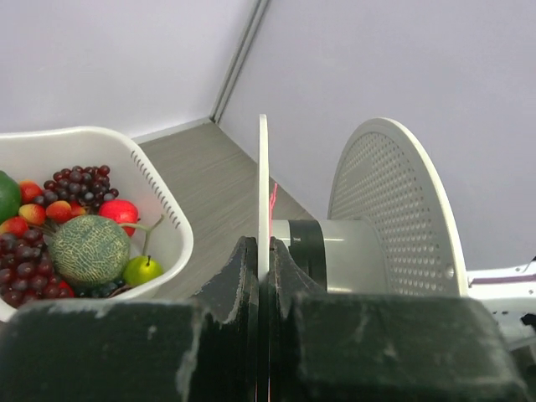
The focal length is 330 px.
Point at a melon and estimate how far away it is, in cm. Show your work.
Pixel: (90, 246)
Opposite edges: (89, 215), (89, 286)
Apparent size = 286 - 215 = 71 px
Real size ≈ 11.0 cm
Depth = focal length × real size / apparent size = 330 × 11.0 / 71 = 51.1 cm
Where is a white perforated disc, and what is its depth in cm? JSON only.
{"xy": [388, 186], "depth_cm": 15.2}
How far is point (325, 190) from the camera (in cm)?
95.3
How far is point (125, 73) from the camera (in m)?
0.695
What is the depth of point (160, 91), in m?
0.815
